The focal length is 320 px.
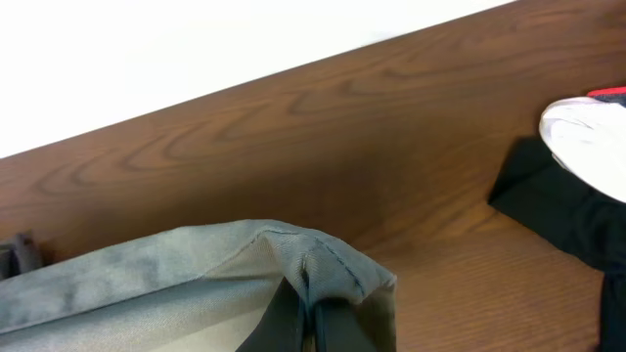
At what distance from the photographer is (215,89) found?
1.956 ft

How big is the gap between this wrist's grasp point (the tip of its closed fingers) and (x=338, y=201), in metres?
0.357

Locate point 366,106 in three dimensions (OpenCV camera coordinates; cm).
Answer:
(8.9, -10.8, 50.2)

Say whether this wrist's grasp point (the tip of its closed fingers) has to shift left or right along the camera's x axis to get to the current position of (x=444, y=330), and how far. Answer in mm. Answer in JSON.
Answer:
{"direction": "right", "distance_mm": 151}

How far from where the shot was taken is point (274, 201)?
476 mm

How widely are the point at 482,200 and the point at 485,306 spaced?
125 mm

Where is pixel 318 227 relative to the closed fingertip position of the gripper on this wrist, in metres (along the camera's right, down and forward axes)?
(0.012, 0.038, 0.346)

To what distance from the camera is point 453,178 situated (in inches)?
16.54

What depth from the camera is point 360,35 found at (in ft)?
1.740

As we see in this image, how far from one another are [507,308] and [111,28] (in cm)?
63.3

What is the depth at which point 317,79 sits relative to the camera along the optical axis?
55.0 cm

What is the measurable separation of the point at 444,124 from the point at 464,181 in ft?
0.297

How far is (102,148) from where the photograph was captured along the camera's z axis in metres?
0.623

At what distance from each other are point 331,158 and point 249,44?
9.12 inches

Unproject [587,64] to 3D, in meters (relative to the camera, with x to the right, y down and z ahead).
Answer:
(0.384, -0.153, 0.435)

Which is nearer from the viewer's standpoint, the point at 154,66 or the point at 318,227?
the point at 318,227

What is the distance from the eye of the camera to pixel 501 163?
41.1 centimetres

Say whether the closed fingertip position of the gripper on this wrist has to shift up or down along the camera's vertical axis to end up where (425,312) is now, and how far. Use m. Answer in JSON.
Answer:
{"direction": "down", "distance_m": 0.125}

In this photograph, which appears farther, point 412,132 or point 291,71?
point 291,71

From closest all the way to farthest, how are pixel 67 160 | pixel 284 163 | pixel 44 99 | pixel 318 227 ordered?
pixel 318 227
pixel 284 163
pixel 44 99
pixel 67 160

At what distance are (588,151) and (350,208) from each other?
0.913ft

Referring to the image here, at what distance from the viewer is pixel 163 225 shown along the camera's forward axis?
51.0cm

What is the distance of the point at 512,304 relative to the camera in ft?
1.139

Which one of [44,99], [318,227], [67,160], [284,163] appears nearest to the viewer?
[318,227]

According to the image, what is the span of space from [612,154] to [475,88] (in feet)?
0.601

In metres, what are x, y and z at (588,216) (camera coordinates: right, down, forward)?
(0.308, 0.047, 0.348)

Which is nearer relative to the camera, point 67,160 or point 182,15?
point 182,15
